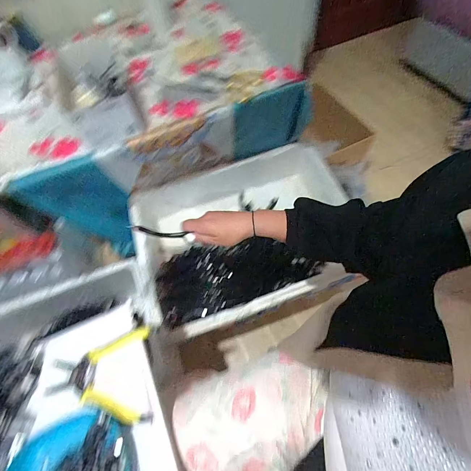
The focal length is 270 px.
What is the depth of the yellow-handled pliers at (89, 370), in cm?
38.1
